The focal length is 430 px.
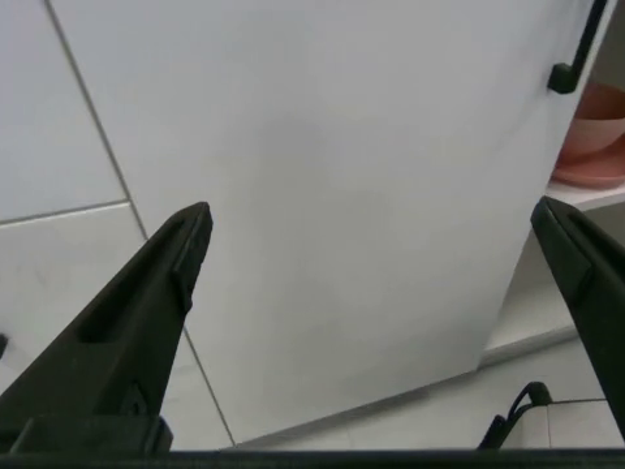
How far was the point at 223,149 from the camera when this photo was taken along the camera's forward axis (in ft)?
0.97

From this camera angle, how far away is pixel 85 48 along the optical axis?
0.24 meters

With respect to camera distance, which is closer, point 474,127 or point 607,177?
point 474,127

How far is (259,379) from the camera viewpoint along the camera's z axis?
0.48 m

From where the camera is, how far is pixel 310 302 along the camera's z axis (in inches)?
16.54

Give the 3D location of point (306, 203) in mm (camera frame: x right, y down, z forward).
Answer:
(-4, -24, 343)

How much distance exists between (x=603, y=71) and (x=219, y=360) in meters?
0.80

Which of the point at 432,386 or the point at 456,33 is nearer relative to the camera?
the point at 456,33

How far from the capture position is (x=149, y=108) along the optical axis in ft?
0.88

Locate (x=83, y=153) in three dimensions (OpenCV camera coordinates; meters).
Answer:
(-0.143, -0.051, 0.277)

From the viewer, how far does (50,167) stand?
27.8cm

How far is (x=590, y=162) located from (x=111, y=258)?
1.819 ft

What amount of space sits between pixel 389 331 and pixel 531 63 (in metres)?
0.32

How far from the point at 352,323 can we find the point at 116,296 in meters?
0.39

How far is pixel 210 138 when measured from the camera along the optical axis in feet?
0.95

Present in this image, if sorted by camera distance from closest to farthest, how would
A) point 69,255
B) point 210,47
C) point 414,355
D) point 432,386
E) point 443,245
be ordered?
point 210,47
point 69,255
point 443,245
point 414,355
point 432,386

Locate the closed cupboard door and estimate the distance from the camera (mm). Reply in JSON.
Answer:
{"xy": [320, 156], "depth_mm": 319}

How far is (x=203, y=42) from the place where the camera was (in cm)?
25.1
